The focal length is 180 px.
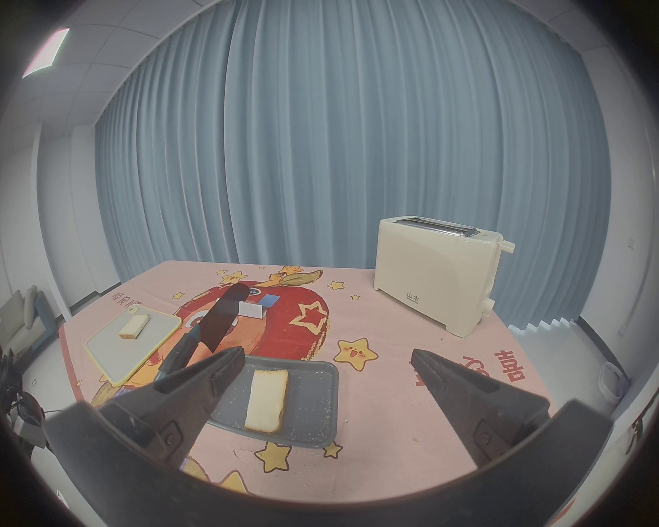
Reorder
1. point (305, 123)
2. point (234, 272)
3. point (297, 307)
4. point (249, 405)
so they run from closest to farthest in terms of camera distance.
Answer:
point (249, 405) → point (297, 307) → point (234, 272) → point (305, 123)

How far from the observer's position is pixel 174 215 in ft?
3.732

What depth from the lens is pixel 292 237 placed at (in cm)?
103.5

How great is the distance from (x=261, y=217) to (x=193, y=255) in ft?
2.611

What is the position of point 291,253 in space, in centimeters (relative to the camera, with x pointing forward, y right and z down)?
(108.9, -23.7, -6.8)

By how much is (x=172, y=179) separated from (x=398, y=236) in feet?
5.401

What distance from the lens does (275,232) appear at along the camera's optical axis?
1.055 meters

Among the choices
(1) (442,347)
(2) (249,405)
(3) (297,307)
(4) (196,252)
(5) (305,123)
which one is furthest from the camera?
(4) (196,252)

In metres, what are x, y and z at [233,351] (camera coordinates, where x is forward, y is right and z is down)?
(0.083, -0.051, 0.047)

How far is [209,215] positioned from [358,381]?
1314 millimetres

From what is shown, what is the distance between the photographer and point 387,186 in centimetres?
83.7

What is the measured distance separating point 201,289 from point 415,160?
1023mm

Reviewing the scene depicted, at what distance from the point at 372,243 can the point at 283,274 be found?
601mm

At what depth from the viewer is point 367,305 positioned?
34.9 centimetres

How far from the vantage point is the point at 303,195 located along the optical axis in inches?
36.12

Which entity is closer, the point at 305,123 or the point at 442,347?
the point at 442,347

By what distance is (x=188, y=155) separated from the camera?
3.022ft

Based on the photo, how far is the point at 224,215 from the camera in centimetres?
103.2

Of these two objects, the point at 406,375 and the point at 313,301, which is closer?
the point at 406,375

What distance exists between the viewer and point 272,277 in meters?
0.478

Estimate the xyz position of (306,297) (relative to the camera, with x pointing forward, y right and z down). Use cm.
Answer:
(38.3, -5.1, 7.4)

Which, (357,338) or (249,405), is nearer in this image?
(249,405)

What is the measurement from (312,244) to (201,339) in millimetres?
851
